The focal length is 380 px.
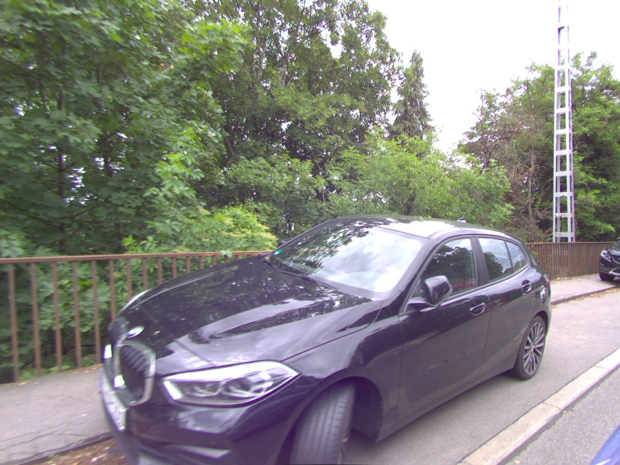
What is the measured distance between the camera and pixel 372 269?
4.03m

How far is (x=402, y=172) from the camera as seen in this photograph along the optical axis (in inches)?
384

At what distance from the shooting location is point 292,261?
350 cm

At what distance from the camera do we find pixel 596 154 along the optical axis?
18.4 meters

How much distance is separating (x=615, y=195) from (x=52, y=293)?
19.3m

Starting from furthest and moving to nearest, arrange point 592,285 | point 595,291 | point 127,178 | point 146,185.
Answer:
point 592,285
point 595,291
point 127,178
point 146,185

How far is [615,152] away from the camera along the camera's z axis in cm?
1553

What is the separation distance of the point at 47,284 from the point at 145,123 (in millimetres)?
2414

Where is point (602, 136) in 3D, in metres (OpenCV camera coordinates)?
(12.07, -3.83, 15.27)

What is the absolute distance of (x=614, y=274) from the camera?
32.2ft

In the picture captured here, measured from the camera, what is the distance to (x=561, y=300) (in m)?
7.01

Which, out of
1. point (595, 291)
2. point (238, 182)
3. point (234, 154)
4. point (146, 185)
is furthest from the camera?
point (234, 154)

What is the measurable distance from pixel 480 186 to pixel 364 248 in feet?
28.7

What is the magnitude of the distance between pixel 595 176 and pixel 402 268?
15.1 m

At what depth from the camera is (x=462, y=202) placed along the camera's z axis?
11781mm

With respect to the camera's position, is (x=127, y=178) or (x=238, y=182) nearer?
(x=127, y=178)

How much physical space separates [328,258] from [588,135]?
2016cm

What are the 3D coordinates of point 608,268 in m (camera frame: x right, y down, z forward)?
(7.64, 0.89, 9.50)

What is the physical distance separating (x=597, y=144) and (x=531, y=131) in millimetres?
4573

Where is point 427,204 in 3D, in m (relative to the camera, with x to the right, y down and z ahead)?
(3.01, -0.70, 9.70)

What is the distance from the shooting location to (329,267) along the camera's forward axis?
402 cm

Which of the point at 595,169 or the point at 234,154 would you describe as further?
the point at 595,169

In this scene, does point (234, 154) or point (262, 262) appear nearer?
point (262, 262)
